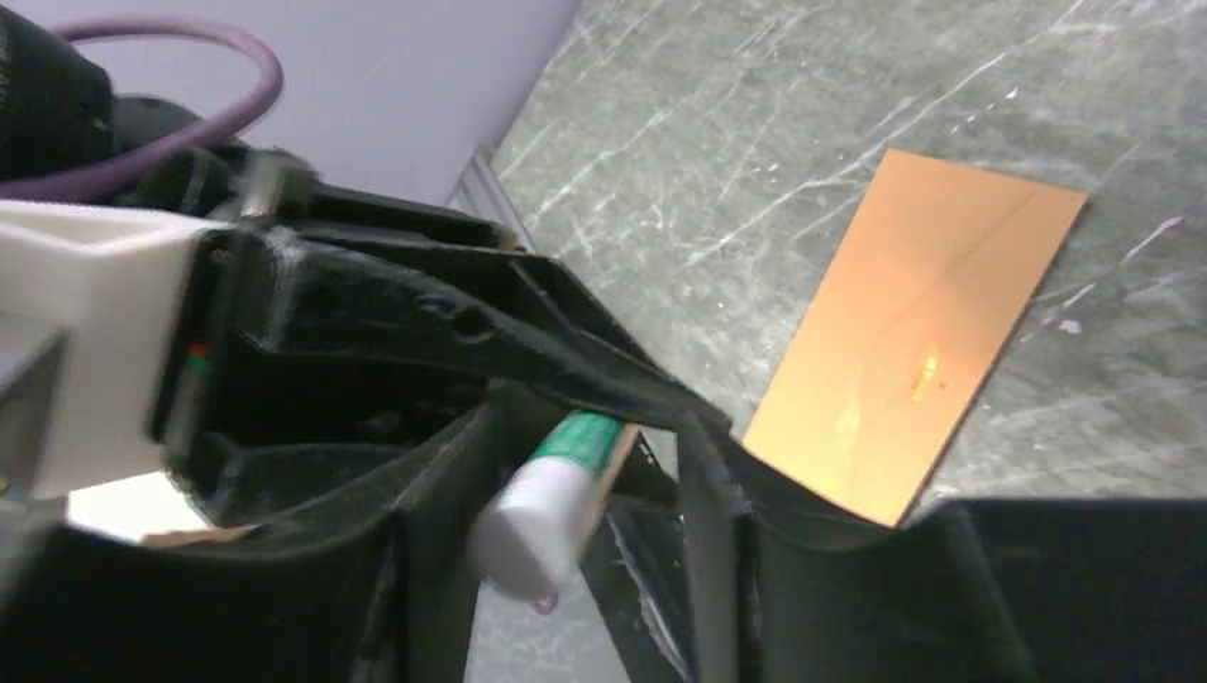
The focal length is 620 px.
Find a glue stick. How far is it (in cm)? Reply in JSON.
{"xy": [534, 527], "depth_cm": 11.2}
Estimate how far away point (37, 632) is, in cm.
3.3
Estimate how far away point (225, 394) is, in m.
0.13
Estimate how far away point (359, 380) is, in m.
0.15
